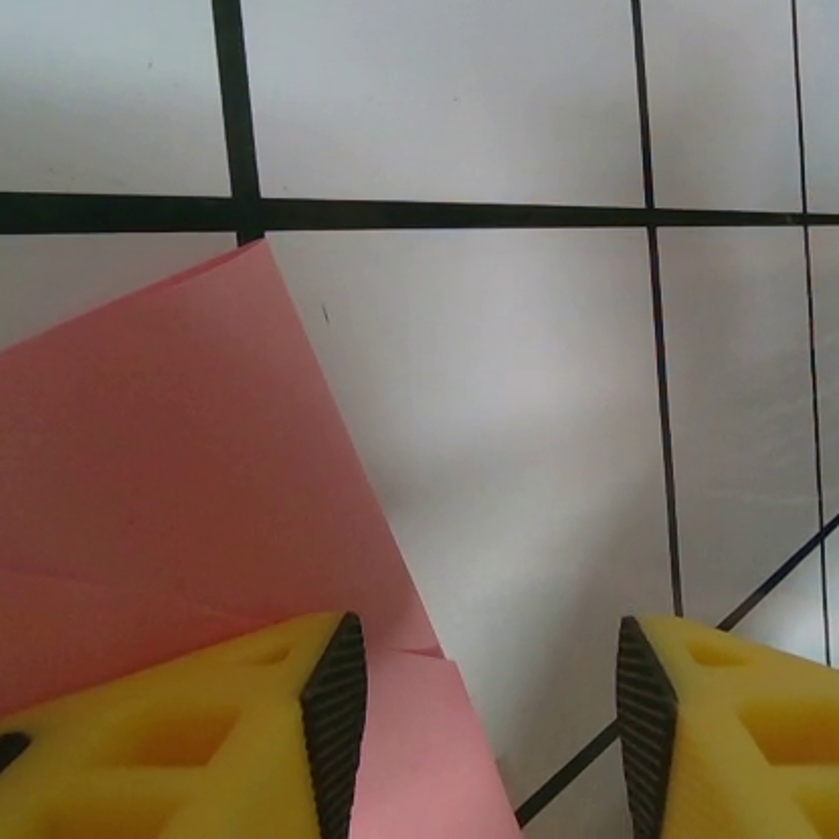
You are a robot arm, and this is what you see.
Right now, the paper @ (x=132, y=490) is 4.4 cm from the gripper tips.
